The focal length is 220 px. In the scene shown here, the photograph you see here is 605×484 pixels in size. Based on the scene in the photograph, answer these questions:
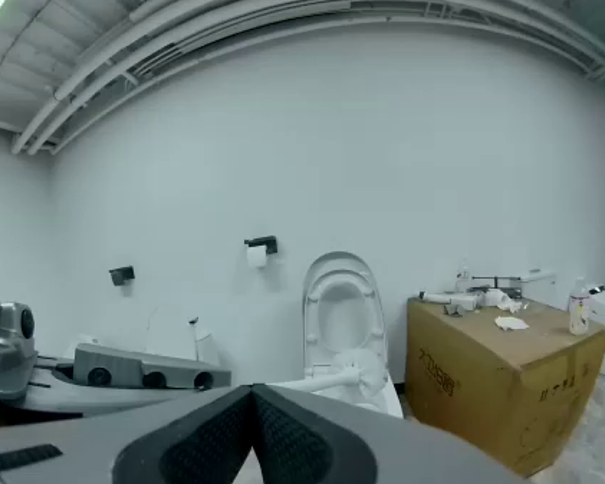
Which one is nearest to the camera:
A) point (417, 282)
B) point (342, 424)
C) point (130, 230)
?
point (342, 424)

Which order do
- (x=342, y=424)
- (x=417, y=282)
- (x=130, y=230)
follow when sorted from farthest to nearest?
(x=130, y=230) → (x=417, y=282) → (x=342, y=424)

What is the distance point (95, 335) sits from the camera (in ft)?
4.372

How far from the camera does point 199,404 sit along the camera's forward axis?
0.068 meters

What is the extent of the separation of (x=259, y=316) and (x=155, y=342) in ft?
2.168

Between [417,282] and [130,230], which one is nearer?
[417,282]

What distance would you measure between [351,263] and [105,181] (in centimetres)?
205.0

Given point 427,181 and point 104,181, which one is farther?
point 104,181

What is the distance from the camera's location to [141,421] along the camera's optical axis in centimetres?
4.7

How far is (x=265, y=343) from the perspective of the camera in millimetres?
1279

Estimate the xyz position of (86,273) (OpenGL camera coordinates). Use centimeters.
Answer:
(-196.8, -21.7, -137.8)

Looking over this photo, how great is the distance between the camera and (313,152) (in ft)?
4.303

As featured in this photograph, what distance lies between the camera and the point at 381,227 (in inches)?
49.84

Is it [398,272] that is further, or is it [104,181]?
[104,181]

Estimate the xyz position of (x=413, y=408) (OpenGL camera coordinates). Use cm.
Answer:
(69.5, -91.4, -100.9)

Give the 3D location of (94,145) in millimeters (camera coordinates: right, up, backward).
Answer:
(-1883, 1032, -1434)

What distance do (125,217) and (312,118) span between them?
155.1 centimetres

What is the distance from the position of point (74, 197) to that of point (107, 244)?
0.771m

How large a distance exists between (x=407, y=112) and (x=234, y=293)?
158.6 cm

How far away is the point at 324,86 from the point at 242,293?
4.733ft

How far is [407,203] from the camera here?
126.2 centimetres

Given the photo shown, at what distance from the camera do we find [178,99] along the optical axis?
1389mm

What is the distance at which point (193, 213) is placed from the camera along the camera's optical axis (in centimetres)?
134.2
